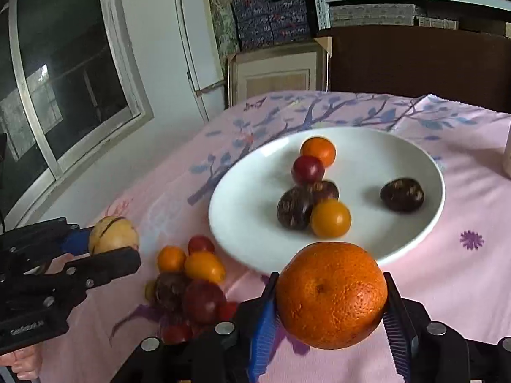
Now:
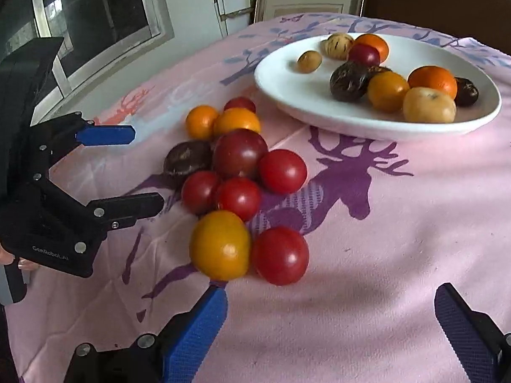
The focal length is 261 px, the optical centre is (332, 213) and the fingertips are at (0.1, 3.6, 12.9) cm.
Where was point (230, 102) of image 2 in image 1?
[193, 241]
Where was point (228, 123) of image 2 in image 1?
[192, 268]
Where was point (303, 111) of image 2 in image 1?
[250, 260]
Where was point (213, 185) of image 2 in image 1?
[186, 334]
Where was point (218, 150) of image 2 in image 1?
[185, 300]
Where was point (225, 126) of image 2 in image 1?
[190, 270]
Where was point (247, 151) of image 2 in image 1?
[208, 303]
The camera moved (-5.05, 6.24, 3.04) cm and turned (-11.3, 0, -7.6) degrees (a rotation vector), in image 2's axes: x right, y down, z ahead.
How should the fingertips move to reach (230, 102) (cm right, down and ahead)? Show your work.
In image 1: (193, 241)
Lens distortion: too large to triangulate
Depth by eye ≈ 21.0 cm
Right of the camera ≈ -9.3 cm
Down from the camera ≈ -10.1 cm
From the fingertips = (right, down, depth) - fingertips = (-9.3, -10.1, 21.0) - (0.1, 3.6, 12.9) = (-9.4, -13.7, 8.1) cm
Would the fingertips close on that exact spot? no
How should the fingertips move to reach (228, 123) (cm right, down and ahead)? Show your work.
In image 1: (192, 268)
Lens distortion: too large to triangulate
Depth by eye ≈ 18.2 cm
Right of the camera ≈ -8.0 cm
Down from the camera ≈ -7.0 cm
From the fingertips = (right, down, depth) - fingertips = (-8.0, -7.0, 18.2) - (0.1, 3.6, 12.9) = (-8.1, -10.6, 5.3) cm
Would the fingertips close on that exact spot? no
